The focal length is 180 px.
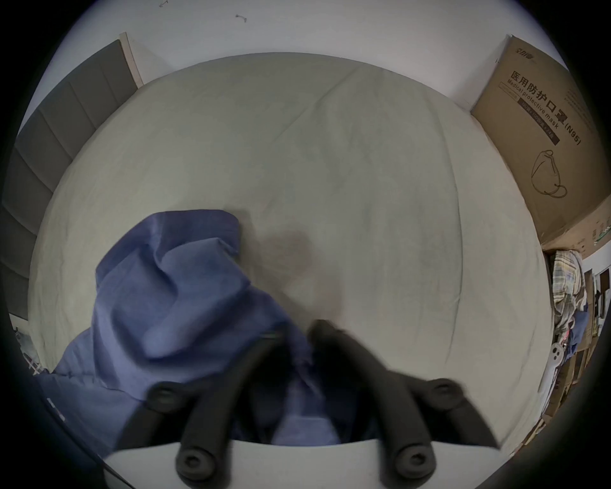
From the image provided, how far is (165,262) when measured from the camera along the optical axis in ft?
0.312

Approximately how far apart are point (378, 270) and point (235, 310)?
102mm

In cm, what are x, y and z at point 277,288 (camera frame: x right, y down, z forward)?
(-1.9, 2.9, 11.7)

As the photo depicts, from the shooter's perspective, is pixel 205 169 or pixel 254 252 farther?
pixel 205 169

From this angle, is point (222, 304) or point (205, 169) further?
point (205, 169)

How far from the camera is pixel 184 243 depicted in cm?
10.8

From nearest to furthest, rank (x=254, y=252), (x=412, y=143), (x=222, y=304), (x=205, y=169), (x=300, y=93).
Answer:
1. (x=222, y=304)
2. (x=254, y=252)
3. (x=205, y=169)
4. (x=412, y=143)
5. (x=300, y=93)

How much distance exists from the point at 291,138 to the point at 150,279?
0.182 meters

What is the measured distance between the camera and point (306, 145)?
0.166m

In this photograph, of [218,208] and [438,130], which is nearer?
[218,208]

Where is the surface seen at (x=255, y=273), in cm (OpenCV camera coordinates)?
(-3.4, 1.9, 11.9)

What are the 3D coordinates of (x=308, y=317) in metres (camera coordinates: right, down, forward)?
(0.002, 0.047, 0.111)

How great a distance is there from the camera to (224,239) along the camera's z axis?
0.388 ft

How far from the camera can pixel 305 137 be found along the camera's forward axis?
0.563 feet

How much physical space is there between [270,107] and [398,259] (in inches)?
9.34

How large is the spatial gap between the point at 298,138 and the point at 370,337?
193 millimetres

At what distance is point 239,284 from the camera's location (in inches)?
4.04

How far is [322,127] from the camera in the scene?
18.1cm

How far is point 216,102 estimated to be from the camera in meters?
0.204

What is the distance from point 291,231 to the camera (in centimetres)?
13.2

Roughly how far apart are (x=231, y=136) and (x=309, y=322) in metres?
0.200

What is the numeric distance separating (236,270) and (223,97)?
0.288 m

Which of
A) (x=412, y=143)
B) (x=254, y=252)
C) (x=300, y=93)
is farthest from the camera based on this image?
(x=300, y=93)
